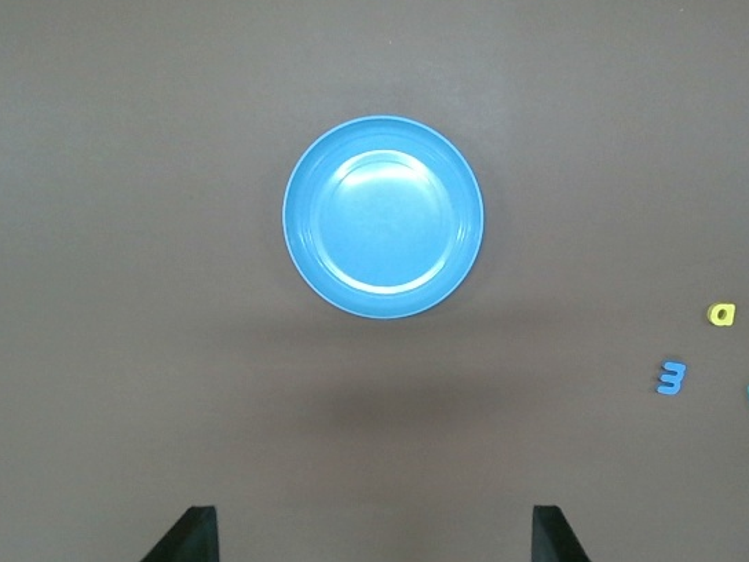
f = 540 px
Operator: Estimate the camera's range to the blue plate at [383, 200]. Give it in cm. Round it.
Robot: 54 centimetres
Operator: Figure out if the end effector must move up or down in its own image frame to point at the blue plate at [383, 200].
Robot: up
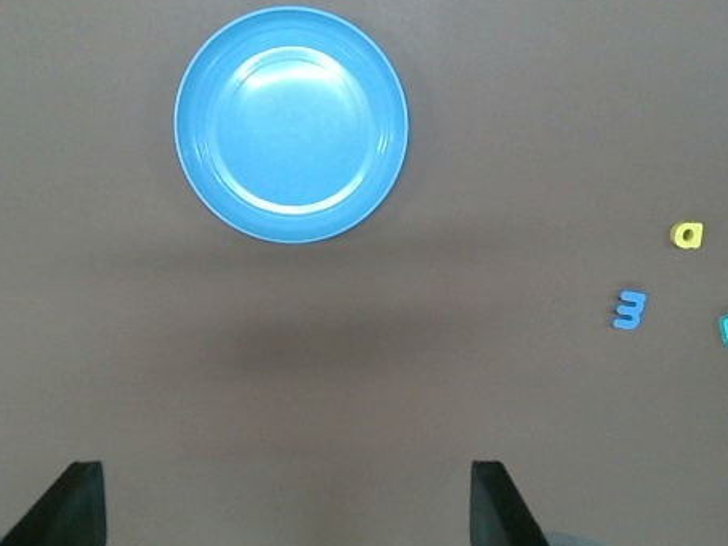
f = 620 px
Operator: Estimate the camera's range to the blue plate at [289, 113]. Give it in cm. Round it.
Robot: 54 centimetres
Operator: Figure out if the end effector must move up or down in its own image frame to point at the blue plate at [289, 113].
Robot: up
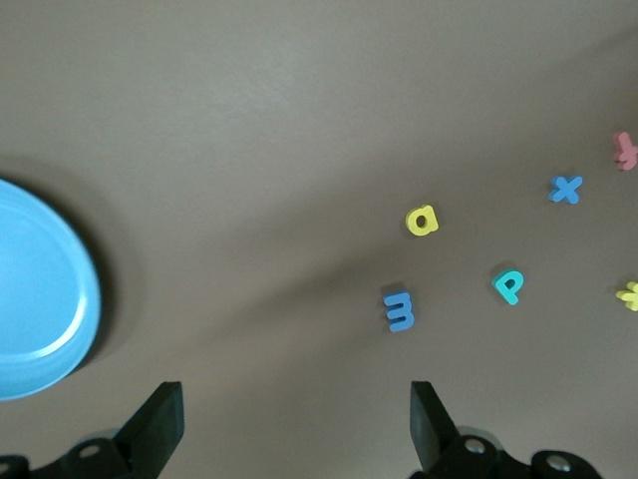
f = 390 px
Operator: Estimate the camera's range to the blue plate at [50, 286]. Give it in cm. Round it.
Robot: 33 centimetres
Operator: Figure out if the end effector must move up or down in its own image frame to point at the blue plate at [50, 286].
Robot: up
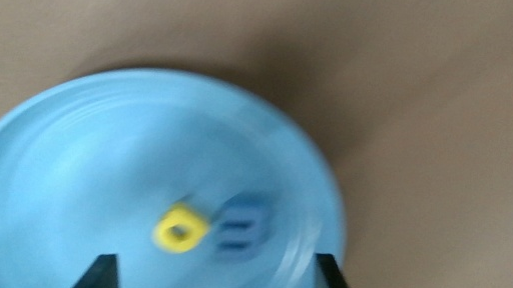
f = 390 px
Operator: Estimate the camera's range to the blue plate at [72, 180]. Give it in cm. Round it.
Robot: 20 centimetres
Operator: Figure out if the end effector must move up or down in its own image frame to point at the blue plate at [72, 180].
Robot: up
